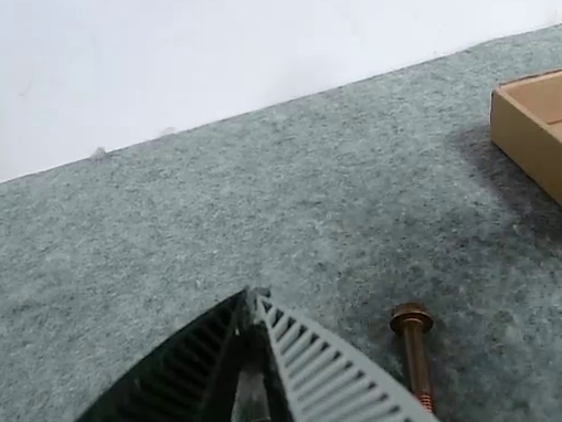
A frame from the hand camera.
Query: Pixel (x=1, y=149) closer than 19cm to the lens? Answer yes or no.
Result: No
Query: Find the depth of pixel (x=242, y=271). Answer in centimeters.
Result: From where the picture was taken, pixel (x=242, y=271) is about 29.8cm away.
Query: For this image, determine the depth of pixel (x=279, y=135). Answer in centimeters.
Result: Pixel (x=279, y=135) lies at roughly 42.6cm from the camera.
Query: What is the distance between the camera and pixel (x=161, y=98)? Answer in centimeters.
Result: Relative to the camera, pixel (x=161, y=98) sits at a depth of 44.1cm.
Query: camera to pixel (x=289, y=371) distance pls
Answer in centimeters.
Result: Looking through the camera, pixel (x=289, y=371) is about 10.0cm away.
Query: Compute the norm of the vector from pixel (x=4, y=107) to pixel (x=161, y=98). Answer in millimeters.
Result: Between pixel (x=4, y=107) and pixel (x=161, y=98), the distance is 124mm.
